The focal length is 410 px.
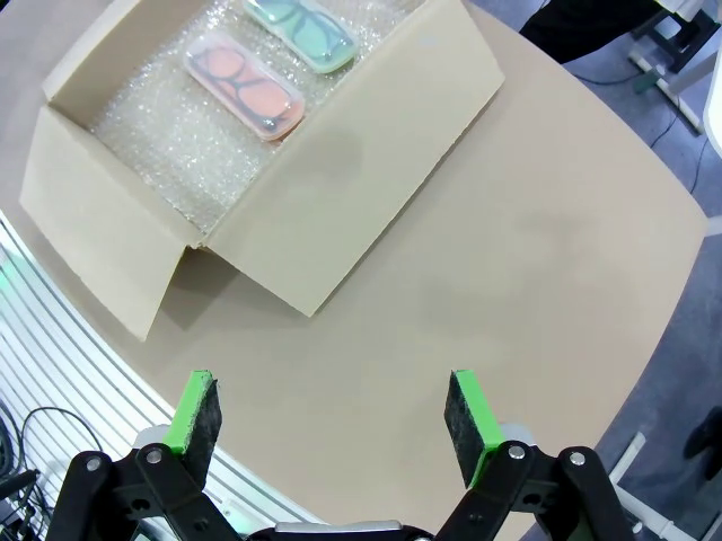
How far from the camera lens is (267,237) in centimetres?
32.9

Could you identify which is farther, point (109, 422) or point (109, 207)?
point (109, 422)

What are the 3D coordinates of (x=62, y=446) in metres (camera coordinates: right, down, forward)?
(-0.373, 0.210, 0.381)

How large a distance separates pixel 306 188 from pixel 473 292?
0.645 ft

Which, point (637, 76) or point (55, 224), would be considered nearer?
point (55, 224)

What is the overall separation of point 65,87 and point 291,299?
334 mm

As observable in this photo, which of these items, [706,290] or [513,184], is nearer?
[513,184]

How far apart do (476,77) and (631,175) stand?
232mm

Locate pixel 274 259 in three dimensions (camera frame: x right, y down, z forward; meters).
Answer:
(-0.073, -0.016, 0.340)

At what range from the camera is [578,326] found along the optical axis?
406 millimetres

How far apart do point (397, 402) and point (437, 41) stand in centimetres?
35.8

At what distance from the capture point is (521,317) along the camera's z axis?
404 millimetres

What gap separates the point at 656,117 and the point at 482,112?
61.43 inches

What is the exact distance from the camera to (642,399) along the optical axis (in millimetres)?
1264

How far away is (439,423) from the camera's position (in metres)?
0.40

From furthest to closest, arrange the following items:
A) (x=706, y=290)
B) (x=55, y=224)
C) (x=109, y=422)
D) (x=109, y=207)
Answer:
(x=706, y=290)
(x=109, y=422)
(x=55, y=224)
(x=109, y=207)

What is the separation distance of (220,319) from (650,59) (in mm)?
2058

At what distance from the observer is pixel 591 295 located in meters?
0.41

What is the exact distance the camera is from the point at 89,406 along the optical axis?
0.39 m

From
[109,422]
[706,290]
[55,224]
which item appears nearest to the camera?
[55,224]

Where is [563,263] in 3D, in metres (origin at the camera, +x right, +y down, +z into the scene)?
(0.220, -0.017, 0.408)

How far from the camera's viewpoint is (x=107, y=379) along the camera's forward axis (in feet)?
1.28

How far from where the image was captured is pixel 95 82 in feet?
1.14
